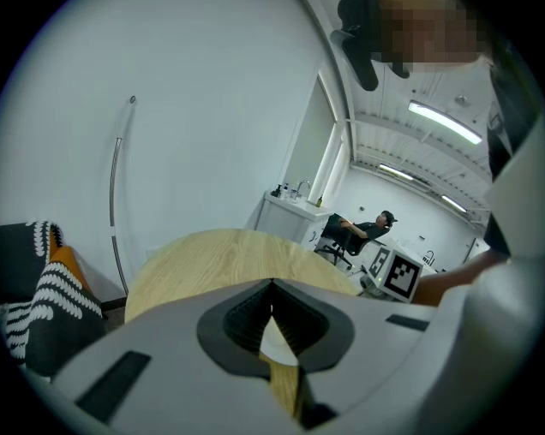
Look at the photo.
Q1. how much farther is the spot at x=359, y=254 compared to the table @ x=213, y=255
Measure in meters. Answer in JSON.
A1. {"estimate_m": 2.31}

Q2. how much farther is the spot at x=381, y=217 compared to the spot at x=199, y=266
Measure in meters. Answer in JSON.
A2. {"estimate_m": 1.28}

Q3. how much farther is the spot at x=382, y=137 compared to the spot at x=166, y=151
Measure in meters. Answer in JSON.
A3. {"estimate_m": 1.81}

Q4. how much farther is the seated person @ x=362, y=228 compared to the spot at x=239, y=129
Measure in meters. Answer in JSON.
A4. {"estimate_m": 1.05}

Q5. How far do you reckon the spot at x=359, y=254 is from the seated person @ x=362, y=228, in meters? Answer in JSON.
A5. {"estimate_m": 1.35}

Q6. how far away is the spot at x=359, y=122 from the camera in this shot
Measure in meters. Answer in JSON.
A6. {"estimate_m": 1.96}

